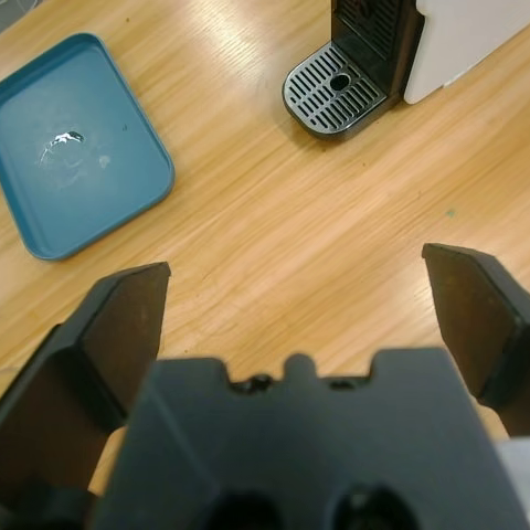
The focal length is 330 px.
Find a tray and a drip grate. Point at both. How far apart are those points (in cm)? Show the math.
Tray: at (71, 145), depth ≈ 35.2 cm
Drip grate: at (335, 91), depth ≈ 30.7 cm
Difference in the image plane ≈ 28.2 cm
Depth difference = 35.2 - 30.7 = 4.5 cm
Distance = √(difference in the image plane² + depth difference²) = √(28.2² + 4.5²) = 28.6 cm
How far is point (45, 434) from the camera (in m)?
0.065
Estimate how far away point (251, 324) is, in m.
0.304
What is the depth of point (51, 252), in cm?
33.3
